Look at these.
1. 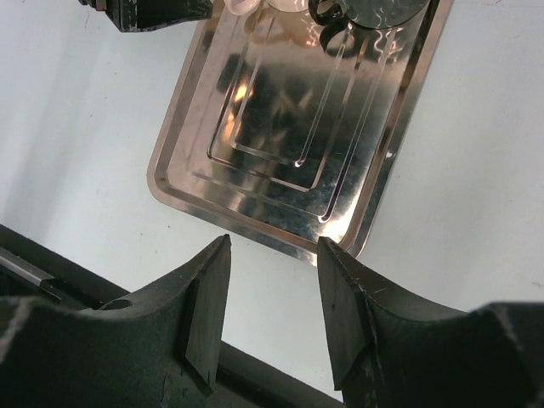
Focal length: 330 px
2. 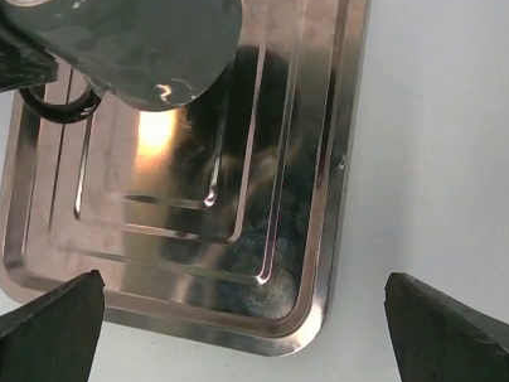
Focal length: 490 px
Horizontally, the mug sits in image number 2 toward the left.
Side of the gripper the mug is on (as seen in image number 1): right
